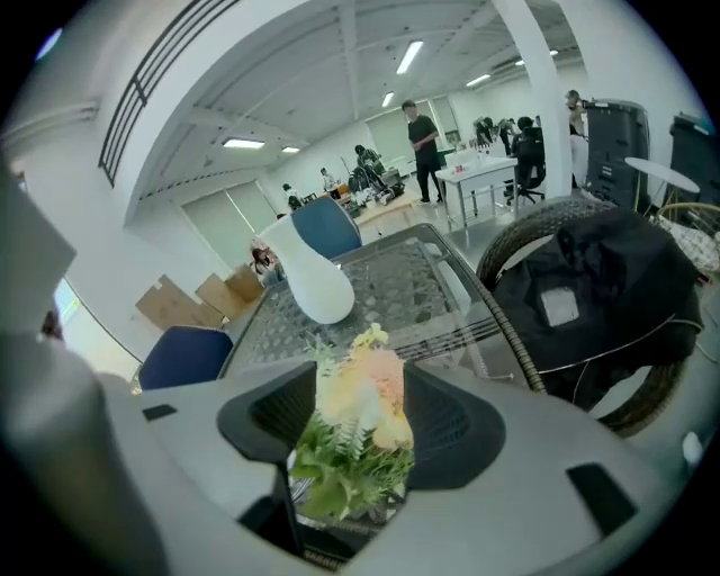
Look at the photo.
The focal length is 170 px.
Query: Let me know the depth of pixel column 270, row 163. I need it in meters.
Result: 4.829 m.
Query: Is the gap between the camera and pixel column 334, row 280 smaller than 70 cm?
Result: Yes.
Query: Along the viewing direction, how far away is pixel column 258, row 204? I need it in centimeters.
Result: 472.0 cm.
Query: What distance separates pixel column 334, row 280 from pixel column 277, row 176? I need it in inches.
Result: 266.1 in.
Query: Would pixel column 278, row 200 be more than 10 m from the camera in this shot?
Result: No.
